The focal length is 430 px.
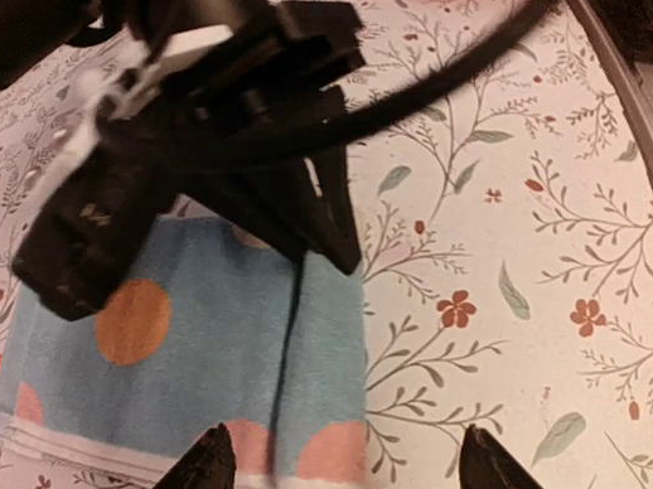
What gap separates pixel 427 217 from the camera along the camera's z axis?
0.21 metres

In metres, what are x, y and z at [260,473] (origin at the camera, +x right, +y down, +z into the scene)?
(-0.027, 0.090, 0.151)

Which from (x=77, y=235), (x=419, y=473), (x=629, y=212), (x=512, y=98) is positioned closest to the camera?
(x=77, y=235)

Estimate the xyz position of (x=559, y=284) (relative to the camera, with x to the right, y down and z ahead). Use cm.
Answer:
(10.9, 1.9, 18.1)

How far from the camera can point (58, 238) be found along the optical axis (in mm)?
77

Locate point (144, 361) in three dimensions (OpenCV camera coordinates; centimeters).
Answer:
(-8.8, 5.6, 19.0)

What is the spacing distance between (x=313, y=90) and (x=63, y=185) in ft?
0.34

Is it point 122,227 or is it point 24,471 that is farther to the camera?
point 24,471

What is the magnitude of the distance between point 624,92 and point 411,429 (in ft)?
0.89

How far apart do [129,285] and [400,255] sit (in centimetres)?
14.3

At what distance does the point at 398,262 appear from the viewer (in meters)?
0.20

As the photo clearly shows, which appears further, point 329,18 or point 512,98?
point 512,98

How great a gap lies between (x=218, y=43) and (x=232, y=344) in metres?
0.12

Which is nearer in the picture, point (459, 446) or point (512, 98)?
point (459, 446)

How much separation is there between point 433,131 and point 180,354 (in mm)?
187

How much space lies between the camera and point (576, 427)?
0.477ft

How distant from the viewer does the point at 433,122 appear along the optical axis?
0.827 feet

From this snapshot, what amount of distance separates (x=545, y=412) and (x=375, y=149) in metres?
0.17

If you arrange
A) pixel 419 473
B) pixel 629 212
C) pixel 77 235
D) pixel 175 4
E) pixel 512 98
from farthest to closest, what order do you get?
pixel 512 98
pixel 629 212
pixel 419 473
pixel 175 4
pixel 77 235

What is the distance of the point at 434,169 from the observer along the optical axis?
0.23 m

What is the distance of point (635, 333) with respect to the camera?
6.29 inches

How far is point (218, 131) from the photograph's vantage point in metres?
0.14

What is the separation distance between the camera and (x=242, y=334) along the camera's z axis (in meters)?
0.18
